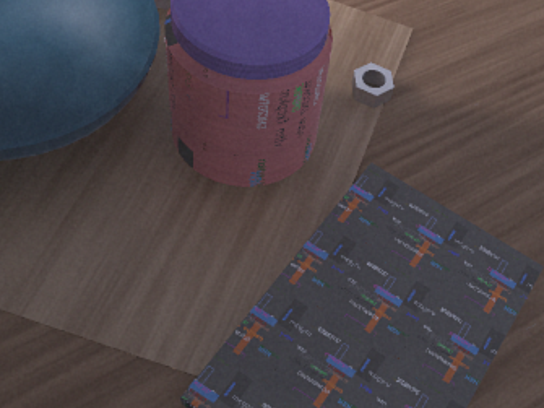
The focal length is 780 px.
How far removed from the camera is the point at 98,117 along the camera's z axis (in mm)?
447

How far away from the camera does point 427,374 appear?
418 mm

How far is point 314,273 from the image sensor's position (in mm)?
448

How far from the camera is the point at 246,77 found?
40.4 cm

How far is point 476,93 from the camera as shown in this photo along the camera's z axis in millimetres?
546

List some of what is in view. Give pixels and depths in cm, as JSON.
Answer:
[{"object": "book", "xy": [367, 350], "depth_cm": 42.4}, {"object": "jar", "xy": [246, 67], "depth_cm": 39.8}]

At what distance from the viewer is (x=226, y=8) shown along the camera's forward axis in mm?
413
